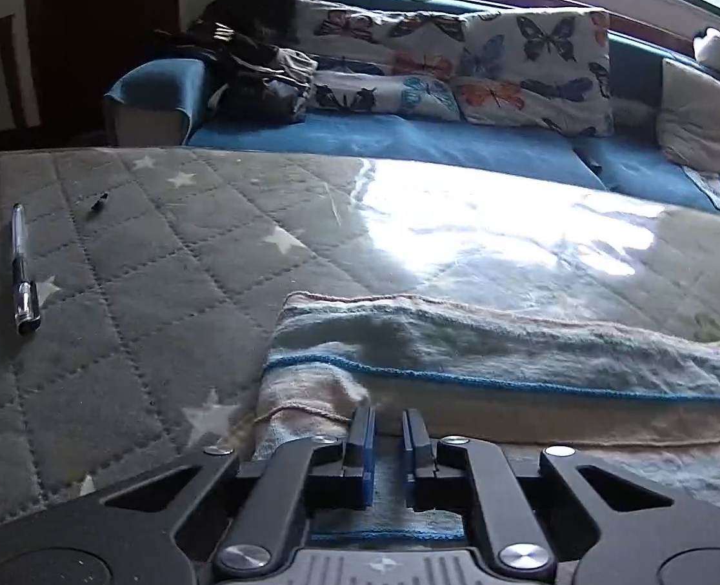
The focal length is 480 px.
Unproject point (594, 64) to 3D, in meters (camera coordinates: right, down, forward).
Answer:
(0.832, -0.829, 1.431)

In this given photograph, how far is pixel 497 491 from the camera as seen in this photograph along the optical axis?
79 millimetres

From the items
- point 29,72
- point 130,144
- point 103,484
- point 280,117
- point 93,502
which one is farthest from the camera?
point 29,72

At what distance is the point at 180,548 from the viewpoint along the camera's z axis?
6.2 cm

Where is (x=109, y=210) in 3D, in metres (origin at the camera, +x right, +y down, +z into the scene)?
(-0.165, -0.054, 0.280)

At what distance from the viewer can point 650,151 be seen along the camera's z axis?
1444mm

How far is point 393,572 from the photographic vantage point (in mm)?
56

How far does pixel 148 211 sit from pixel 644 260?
0.320 m

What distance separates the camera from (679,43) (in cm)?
165.2

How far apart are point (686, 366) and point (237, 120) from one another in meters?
1.282

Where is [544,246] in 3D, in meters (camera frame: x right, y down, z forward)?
(0.111, -0.029, 0.274)

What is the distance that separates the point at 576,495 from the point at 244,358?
149mm

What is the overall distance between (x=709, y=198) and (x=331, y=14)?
4.608ft

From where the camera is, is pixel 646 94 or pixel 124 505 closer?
pixel 124 505

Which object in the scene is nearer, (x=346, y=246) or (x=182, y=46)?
(x=346, y=246)

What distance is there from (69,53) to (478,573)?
8.767 ft

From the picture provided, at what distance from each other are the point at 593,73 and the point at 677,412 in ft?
5.494

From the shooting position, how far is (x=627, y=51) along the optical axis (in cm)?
145.6

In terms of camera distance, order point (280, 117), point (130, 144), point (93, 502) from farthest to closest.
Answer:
point (280, 117), point (130, 144), point (93, 502)

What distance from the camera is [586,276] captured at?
0.253 m

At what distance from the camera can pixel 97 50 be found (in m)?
1.858

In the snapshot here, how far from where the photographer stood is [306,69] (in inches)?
51.01

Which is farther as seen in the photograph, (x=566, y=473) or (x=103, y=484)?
(x=103, y=484)
